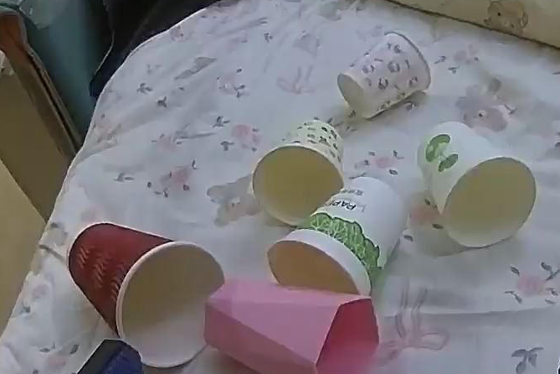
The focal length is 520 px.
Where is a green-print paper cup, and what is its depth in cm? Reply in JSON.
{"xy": [341, 241], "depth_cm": 30.8}
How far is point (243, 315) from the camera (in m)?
0.291
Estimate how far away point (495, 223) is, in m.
0.349
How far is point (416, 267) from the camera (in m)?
0.351
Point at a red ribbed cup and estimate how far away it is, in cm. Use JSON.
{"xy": [141, 287], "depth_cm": 30.4}
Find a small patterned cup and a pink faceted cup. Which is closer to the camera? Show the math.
Small patterned cup: at (383, 75), depth: about 47.6 cm
Pink faceted cup: at (295, 337), depth: about 26.6 cm
Comparison: 26.6 < 47.6
Answer: pink faceted cup
